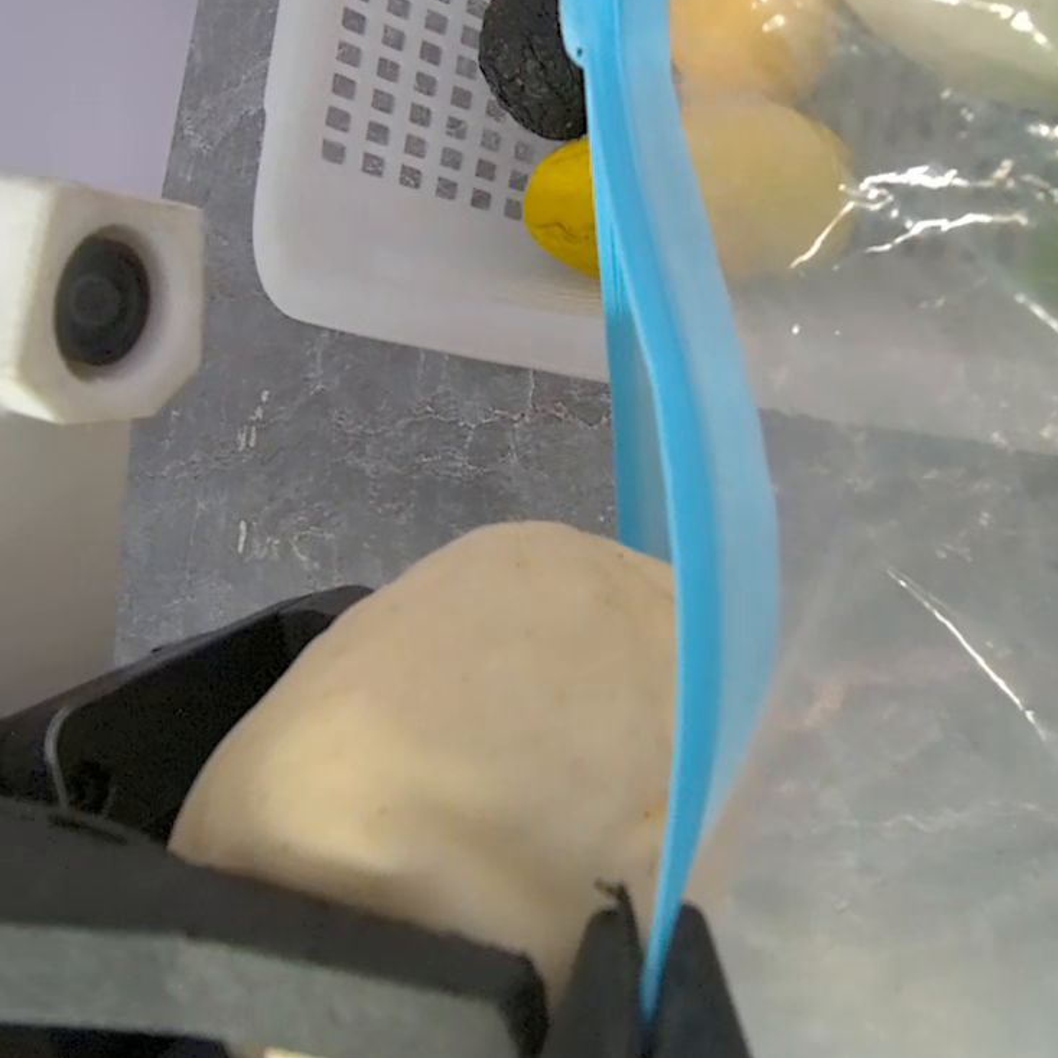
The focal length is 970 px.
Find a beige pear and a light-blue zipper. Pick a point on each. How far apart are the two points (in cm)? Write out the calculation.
Beige pear: at (484, 718), depth ≈ 10.4 cm
Light-blue zipper: at (679, 414), depth ≈ 9.5 cm
Difference in the image plane ≈ 3.7 cm
Depth difference = 10.4 − 9.5 = 0.9 cm
Total distance = √(difference in the image plane² + depth difference²) = √(3.7² + 0.9²) = 3.8 cm
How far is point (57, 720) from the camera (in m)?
0.13
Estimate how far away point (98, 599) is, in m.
0.15
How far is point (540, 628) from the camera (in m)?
0.11
